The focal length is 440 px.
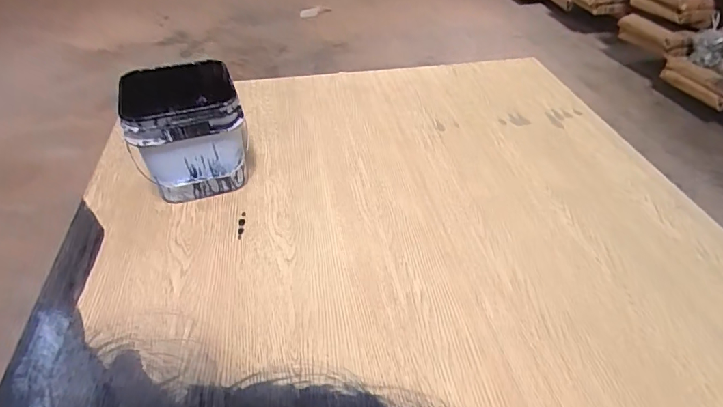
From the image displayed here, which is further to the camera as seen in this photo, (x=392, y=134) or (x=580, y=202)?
(x=392, y=134)

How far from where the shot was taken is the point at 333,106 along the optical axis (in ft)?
3.89

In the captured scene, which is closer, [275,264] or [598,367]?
[598,367]

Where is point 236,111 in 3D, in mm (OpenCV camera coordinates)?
(-225, -165, 784)

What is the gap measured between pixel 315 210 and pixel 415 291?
258mm

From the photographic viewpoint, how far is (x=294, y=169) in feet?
3.14

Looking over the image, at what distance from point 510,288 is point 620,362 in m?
0.18

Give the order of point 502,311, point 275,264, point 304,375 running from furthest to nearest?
point 275,264 > point 502,311 > point 304,375

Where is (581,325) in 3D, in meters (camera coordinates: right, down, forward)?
(0.334, 0.185, 0.662)

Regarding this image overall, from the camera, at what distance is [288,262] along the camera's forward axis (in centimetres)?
76.1

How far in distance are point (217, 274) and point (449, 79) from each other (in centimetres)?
84.4

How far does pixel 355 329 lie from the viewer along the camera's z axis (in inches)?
26.04

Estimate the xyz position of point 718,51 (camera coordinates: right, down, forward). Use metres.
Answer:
(1.781, -0.758, 2.172)

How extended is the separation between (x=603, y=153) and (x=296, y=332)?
2.689 feet

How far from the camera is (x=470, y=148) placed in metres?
1.05

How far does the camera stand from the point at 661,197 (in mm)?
884

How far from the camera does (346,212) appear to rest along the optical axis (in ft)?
2.77

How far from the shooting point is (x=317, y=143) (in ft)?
3.38

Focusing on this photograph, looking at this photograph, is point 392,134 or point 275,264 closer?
point 275,264

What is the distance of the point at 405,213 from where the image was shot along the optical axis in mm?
856

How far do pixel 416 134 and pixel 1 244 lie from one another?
5.395 feet

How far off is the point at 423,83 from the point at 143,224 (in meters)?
0.81

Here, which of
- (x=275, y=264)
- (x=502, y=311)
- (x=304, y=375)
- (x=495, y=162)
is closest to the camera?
(x=304, y=375)
